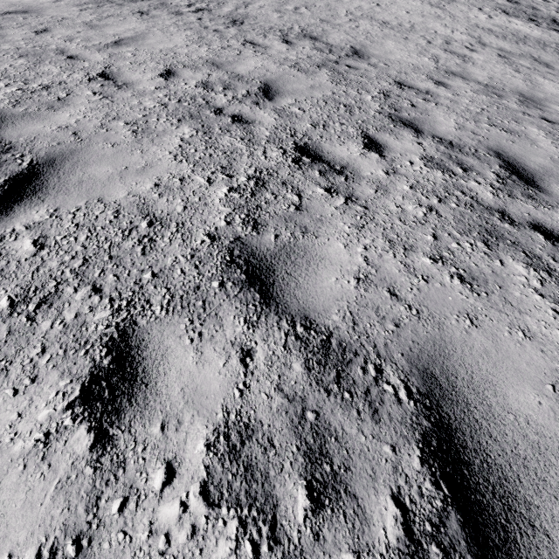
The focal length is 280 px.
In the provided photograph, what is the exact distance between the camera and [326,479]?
1.37 metres

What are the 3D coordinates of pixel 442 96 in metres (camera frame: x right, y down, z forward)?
(3.32, -3.73, 5.70)

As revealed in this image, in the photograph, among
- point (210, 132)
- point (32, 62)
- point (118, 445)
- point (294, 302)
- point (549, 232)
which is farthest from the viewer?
point (32, 62)

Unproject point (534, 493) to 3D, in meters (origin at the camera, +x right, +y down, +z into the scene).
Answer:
(1.28, 1.07, 1.40)

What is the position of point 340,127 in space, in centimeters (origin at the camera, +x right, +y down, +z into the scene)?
(93, -233, 427)

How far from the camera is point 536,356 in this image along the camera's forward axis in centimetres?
192

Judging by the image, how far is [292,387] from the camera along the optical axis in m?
1.65

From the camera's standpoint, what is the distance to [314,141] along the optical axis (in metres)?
3.89

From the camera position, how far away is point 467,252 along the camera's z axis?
2594 mm

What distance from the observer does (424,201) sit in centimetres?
312

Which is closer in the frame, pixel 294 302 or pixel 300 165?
pixel 294 302

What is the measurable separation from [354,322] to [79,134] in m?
3.93

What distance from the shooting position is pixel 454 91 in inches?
237

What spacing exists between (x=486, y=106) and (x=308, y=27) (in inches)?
254

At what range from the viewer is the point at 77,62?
5281mm

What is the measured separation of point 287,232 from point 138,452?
1916 mm

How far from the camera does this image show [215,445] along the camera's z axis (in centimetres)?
143

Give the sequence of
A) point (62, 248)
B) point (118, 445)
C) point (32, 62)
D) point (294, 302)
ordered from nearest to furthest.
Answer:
point (118, 445) < point (294, 302) < point (62, 248) < point (32, 62)

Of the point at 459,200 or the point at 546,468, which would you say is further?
the point at 459,200

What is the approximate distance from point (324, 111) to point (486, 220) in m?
3.07

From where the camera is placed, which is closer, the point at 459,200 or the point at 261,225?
the point at 261,225

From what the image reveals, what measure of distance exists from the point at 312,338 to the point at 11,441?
1.66 metres

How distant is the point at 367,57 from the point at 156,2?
794 cm
